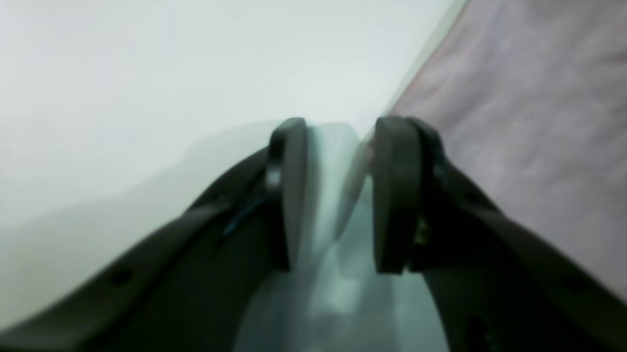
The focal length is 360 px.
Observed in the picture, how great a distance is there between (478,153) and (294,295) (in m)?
0.09

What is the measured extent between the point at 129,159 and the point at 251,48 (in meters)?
0.05

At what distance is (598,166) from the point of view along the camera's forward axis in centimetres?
15.3

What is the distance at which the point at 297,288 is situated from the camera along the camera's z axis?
125 mm

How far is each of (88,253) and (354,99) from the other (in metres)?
0.09

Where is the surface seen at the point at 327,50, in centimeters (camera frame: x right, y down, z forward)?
(0.5, -4.3, 12.0)

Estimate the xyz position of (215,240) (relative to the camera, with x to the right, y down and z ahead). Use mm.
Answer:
(-19, 13, 76)

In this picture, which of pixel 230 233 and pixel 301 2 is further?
pixel 301 2

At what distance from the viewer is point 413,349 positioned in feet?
0.45

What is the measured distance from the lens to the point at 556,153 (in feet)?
0.48

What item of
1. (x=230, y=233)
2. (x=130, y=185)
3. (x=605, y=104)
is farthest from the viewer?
(x=605, y=104)

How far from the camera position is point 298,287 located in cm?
12.5

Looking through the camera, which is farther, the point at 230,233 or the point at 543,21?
the point at 543,21

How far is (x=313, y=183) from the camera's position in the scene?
0.405ft

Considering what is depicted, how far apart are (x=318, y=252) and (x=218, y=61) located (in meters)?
0.07

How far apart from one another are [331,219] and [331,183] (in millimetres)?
13

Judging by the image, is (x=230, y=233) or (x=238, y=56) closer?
(x=230, y=233)

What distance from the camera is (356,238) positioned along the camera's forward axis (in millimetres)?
128

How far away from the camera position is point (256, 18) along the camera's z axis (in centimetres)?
11.3

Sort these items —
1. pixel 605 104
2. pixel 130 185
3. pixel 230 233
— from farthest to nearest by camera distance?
pixel 605 104 > pixel 130 185 > pixel 230 233

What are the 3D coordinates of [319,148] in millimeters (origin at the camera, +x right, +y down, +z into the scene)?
(2, -10, 122)

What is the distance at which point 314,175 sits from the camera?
12.3 cm
